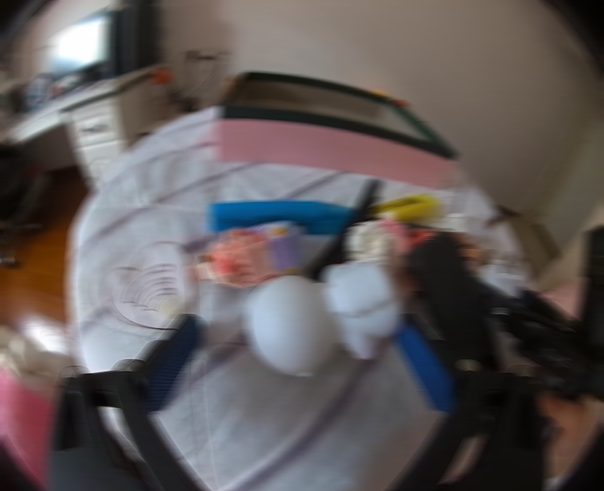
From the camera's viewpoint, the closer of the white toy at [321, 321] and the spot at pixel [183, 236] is the white toy at [321, 321].
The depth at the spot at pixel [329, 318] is 94 mm.
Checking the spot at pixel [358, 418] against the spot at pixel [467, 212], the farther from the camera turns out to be the spot at pixel [467, 212].
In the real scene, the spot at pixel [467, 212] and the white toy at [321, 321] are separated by 275 mm, point to point.
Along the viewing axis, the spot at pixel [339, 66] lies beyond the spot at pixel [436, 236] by 857 mm.
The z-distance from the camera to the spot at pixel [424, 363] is 75 mm.
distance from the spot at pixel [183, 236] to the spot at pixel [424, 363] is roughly 158 mm
